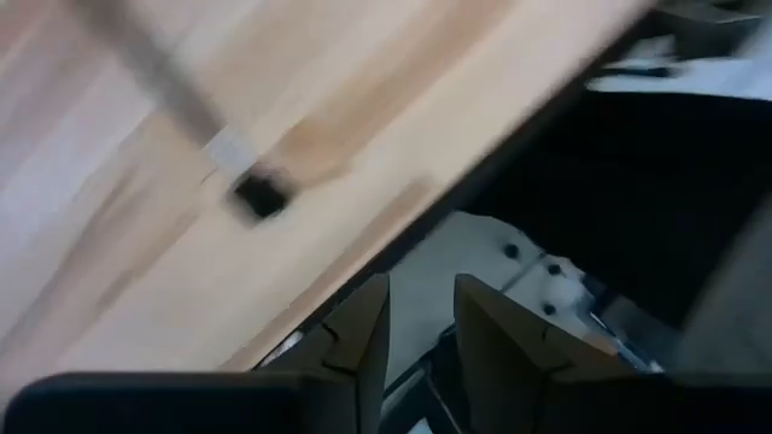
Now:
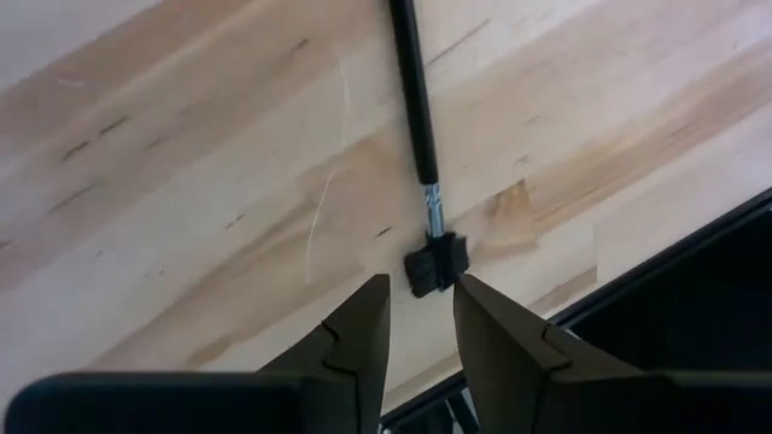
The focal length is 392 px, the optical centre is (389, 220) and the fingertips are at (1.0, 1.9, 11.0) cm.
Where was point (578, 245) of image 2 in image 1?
[392, 161]
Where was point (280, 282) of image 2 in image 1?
[137, 237]
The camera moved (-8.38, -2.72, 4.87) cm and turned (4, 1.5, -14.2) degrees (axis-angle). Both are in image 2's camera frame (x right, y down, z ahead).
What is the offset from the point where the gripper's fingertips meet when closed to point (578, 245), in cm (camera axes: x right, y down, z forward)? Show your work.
Match in image 1: (392, 161)
Lens distortion: small
Corrected for the turn = (392, 161) rotated by (-4, -1.5, 14.2) degrees = (393, 190)
Shift in x = 393 - 578 = -185 px
Pixels from centre = 393 - 389 = 4 px
Depth = (focal length * move right - pixels from centre * move ahead) / shift = (392 * (-8.38) - 4 * 4.87) / (-185) = (-3284.96 - 19.48) / (-185) = -3304.44 / (-185) = 17.9 cm
Right of the camera = (x - centre x) * depth / focal length = (578 - 389) * 17.9 / 392 = 8.6 cm
Down from the camera = (y - centre y) * depth / focal length = (245 - 220) * 17.9 / 392 = 1.1 cm
Offset = (right, down, depth) - fingertips = (8.6, 1.1, 17.9) - (1.0, 1.9, 11.0) = (7.6, -0.8, 6.9) cm
Between the fingers? no
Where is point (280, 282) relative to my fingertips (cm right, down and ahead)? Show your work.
Match in image 1: (137, 237)
Lens distortion: small
Corrected for the turn = (137, 237) rotated by (-4, -1.5, 14.2) degrees = (123, 200)
Shift in x = 123 - 280 = -157 px
Pixels from centre = 123 - 389 = -266 px
Depth = (focal length * move right - pixels from centre * move ahead) / shift = (392 * (-8.38) - (-266) * 4.87) / (-157) = (-3284.96 - (-1295.42)) / (-157) = -1989.54 / (-157) = 12.7 cm
Right of the camera = (x - centre x) * depth / focal length = (280 - 389) * 12.7 / 392 = -3.5 cm
Down from the camera = (y - centre y) * depth / focal length = (282 - 220) * 12.7 / 392 = 2.0 cm
Offset = (right, down, depth) - fingertips = (-3.5, 2.0, 12.7) - (1.0, 1.9, 11.0) = (-4.5, 0.1, 1.7) cm
Between the fingers? maybe
